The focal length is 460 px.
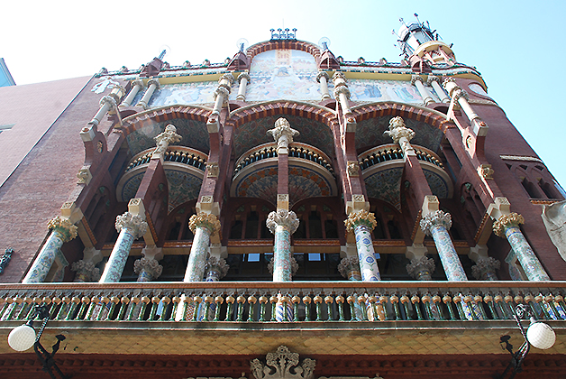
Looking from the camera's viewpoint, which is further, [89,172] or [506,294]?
[89,172]

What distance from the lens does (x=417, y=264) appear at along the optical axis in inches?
496

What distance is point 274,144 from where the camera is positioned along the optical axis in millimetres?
14898

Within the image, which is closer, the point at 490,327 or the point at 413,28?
the point at 490,327

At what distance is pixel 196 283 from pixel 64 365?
251cm

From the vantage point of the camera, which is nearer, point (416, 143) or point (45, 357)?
point (45, 357)

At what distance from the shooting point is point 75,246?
42.0 ft

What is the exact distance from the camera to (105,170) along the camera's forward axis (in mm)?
14055

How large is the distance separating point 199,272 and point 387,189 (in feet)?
23.9

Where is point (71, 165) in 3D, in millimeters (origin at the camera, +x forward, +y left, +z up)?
(14320, 6552, 740)

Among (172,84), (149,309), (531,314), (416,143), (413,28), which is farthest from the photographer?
(413,28)

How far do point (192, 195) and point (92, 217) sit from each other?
10.2 ft

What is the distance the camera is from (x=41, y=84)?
20672 millimetres

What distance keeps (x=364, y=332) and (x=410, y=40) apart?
131ft

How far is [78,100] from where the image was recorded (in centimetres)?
1856

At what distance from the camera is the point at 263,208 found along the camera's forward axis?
585 inches

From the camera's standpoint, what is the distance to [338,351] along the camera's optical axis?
292 inches

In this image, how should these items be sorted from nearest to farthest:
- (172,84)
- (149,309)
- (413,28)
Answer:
1. (149,309)
2. (172,84)
3. (413,28)

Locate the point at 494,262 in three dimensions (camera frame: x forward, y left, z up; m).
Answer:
(12.22, -5.59, -1.92)

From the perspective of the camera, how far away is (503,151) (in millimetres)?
14461

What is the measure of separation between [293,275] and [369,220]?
2776 mm

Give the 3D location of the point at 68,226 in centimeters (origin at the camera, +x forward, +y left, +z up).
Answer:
(1162, 538, -94)

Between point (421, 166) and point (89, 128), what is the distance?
9.98 meters
